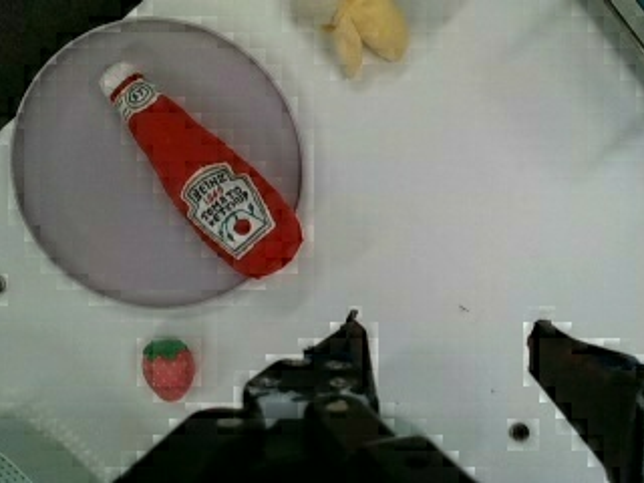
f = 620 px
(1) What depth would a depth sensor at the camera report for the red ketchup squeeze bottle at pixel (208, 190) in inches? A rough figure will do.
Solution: approximately 19 inches
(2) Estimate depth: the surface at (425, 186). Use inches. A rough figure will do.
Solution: approximately 22 inches
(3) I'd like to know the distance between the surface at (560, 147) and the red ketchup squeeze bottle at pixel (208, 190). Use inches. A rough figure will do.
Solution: approximately 12 inches
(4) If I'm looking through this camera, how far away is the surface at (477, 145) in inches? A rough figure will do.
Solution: approximately 22 inches
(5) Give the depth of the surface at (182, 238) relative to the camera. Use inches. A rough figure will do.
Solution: approximately 22 inches
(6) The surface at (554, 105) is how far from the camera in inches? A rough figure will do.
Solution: approximately 22 inches
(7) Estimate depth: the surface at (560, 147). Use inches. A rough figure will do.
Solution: approximately 22 inches
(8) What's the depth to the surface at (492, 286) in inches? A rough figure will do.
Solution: approximately 22 inches
